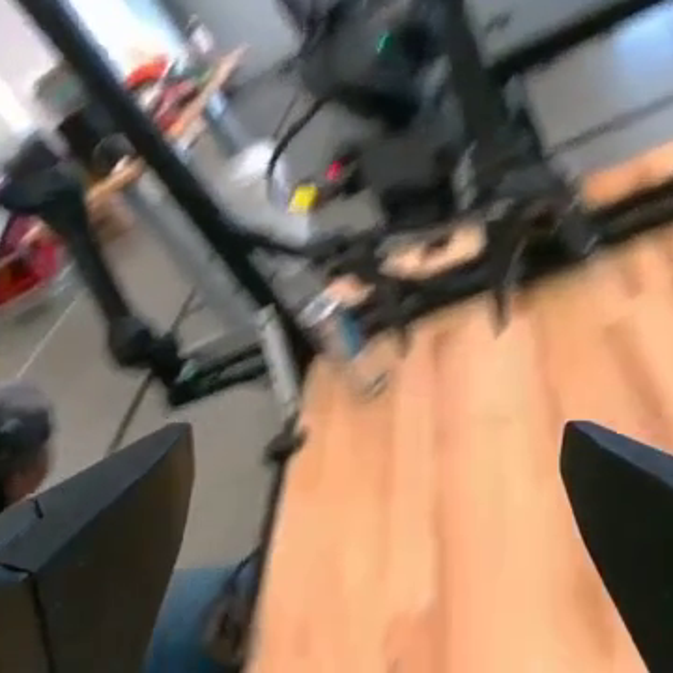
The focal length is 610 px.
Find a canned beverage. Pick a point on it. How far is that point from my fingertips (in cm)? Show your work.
Where the fingertips would meet: pixel (385, 443), depth ≈ 10.9 cm
Canned beverage: pixel (326, 318), depth ≈ 70.5 cm
Forward = object depth - fingertip depth = 70.5 - 10.9 = 59.6 cm
Right of the fingertips ≈ -1.1 cm
Down from the fingertips ≈ -4.3 cm
Total distance = sqrt(forward^2 + right^2 + down^2) = sqrt(59.6^2 + (-1.1)^2 + (-4.3)^2) = 59.8 cm
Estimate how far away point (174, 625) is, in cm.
59.2
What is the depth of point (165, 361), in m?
0.970
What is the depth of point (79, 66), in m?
0.654
